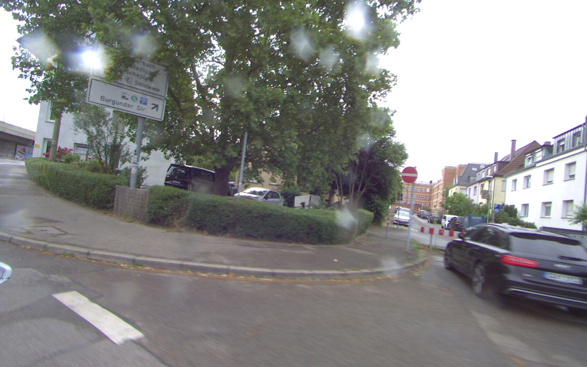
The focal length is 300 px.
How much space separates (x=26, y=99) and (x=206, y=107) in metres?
6.10

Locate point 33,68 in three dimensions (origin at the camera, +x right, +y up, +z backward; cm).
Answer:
(-833, 379, -962)

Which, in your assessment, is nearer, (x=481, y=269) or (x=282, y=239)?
(x=481, y=269)

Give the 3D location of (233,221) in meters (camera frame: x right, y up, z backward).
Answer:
(-1.63, -0.75, -7.99)

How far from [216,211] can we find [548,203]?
109 ft

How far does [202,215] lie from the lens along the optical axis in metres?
7.90

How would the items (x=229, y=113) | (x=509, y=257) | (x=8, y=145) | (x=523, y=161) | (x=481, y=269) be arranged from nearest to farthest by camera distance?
(x=509, y=257), (x=481, y=269), (x=229, y=113), (x=523, y=161), (x=8, y=145)

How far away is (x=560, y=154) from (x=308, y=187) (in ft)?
86.3

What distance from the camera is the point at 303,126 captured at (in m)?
11.9

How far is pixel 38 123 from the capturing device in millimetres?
22674

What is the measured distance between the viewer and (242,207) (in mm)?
7921

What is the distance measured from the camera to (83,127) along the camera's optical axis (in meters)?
14.2

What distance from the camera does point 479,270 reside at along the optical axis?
632 cm

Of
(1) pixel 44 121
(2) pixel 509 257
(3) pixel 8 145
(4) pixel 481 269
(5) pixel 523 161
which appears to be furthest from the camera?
(3) pixel 8 145

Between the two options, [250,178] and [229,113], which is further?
[250,178]

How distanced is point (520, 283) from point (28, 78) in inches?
544

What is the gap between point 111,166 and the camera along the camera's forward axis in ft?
49.1

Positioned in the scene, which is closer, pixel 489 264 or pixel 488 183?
pixel 489 264

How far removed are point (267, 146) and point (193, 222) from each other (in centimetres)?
414

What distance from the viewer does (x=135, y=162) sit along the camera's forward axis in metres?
22.5

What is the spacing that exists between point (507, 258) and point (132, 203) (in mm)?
8859

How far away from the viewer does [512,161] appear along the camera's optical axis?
4435 centimetres

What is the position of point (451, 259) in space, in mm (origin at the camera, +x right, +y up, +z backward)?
(4355, -1815, -8370)
